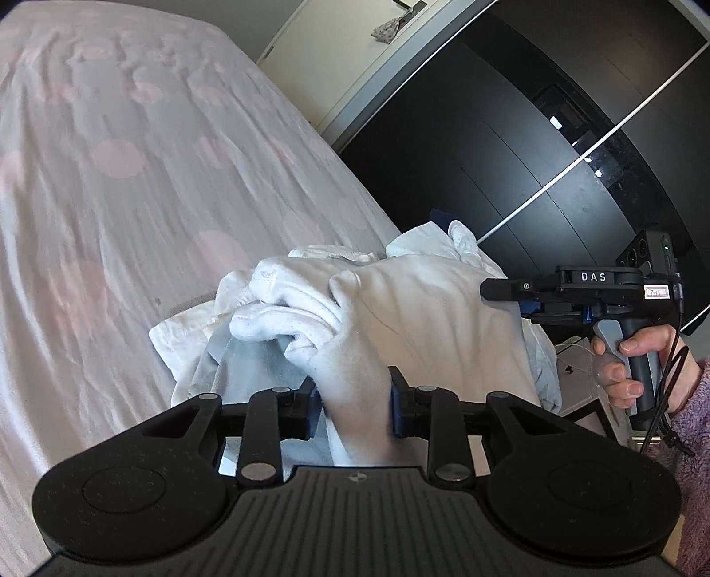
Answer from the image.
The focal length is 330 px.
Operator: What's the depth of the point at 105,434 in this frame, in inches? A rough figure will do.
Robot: 6 in
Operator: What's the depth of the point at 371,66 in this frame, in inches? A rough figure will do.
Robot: 55 in
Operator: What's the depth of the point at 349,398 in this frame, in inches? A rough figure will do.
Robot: 4 in
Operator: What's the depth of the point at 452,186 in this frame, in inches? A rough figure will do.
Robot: 56 in
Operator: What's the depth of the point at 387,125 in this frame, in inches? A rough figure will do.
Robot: 59 in
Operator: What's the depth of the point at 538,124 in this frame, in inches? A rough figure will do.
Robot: 45 in
